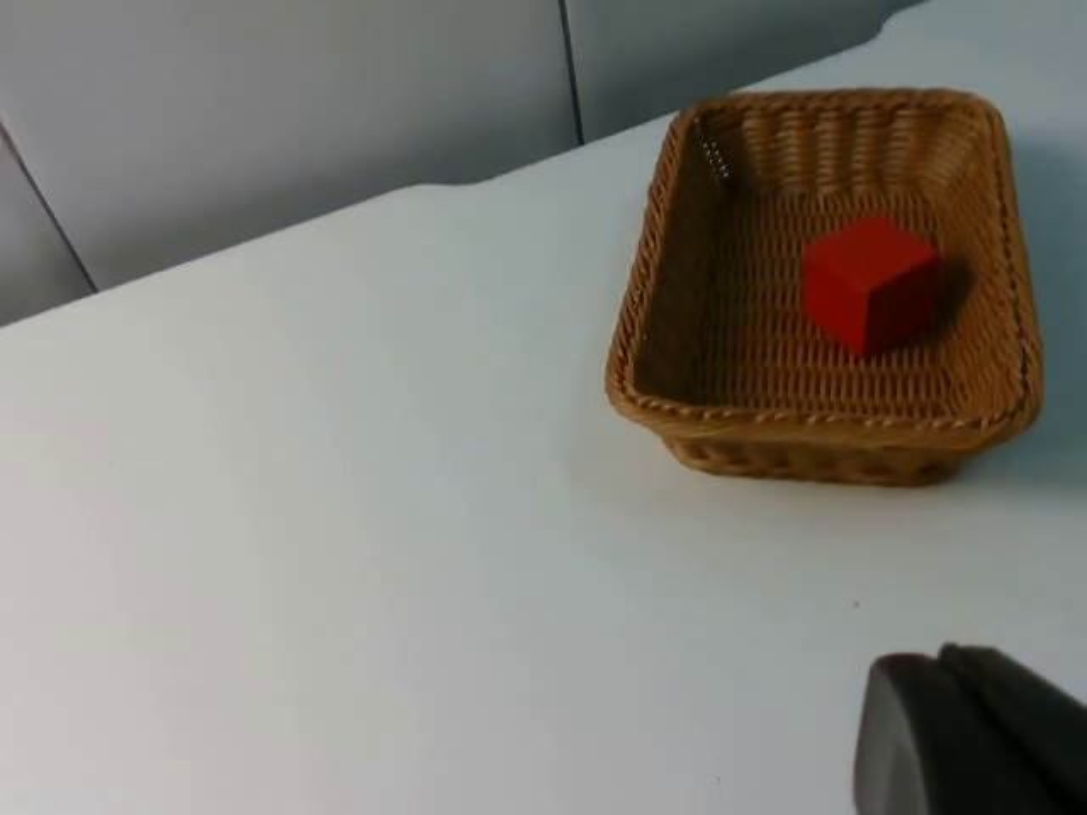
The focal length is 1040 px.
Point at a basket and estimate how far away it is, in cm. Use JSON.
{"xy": [748, 314], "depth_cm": 61.5}
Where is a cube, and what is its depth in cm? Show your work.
Pixel: (868, 284)
Endpoints: (806, 318), (937, 253)
Apparent size = √((937 − 806)² + (318 − 253)²) = 146 px
Physical size ≈ 7.8 cm
Distance = focal length × physical size / apparent size = 1040 × 7.8 / 146 = 55.6 cm
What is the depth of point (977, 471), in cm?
52.1
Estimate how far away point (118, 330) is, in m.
0.71
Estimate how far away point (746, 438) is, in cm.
48.4
